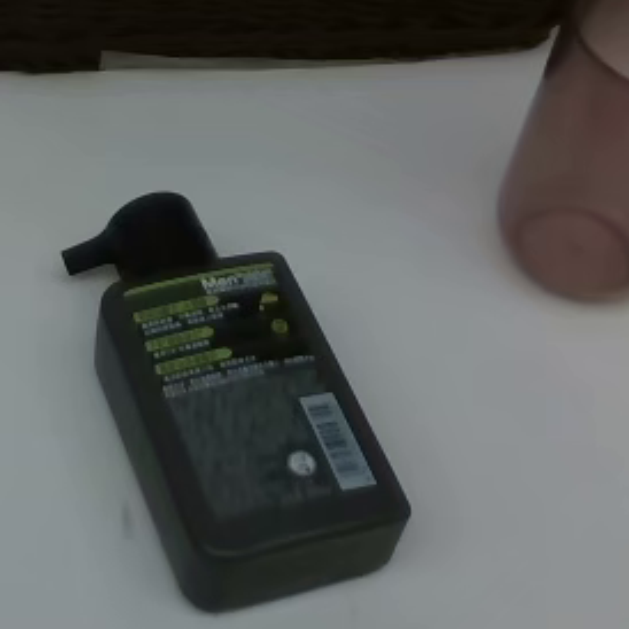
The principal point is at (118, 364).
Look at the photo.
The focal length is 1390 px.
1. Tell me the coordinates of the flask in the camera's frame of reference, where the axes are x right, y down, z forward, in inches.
1.4, 0.7, 15.6
